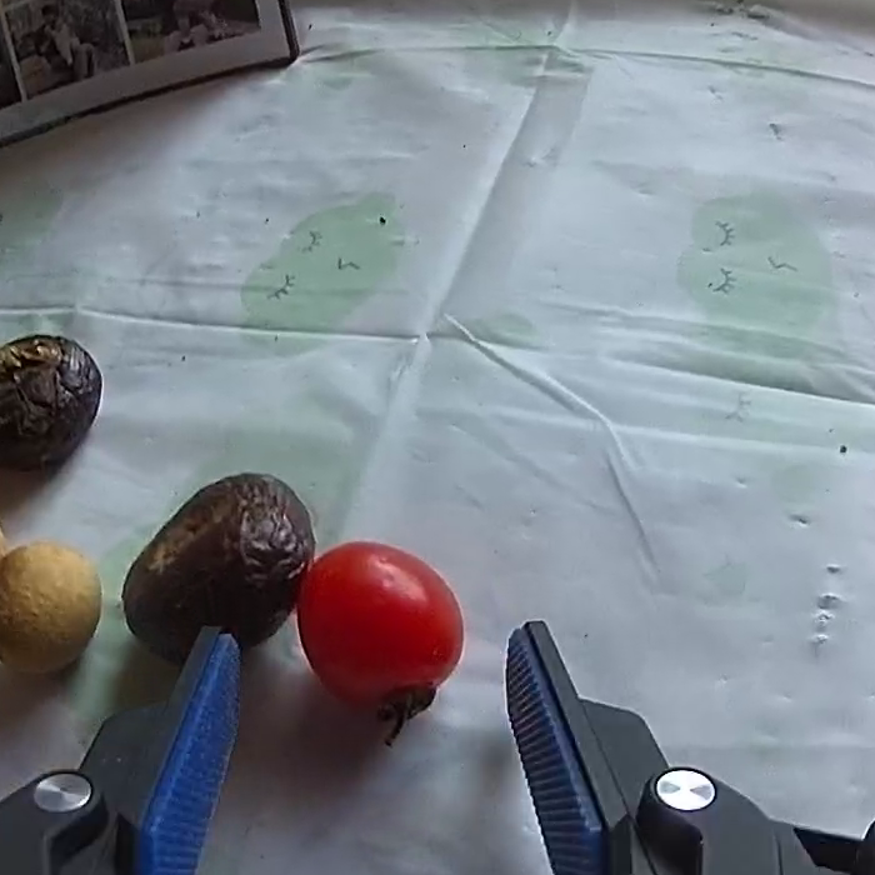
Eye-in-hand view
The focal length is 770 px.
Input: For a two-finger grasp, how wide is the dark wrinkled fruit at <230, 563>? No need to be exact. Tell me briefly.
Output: Something like 39 mm.
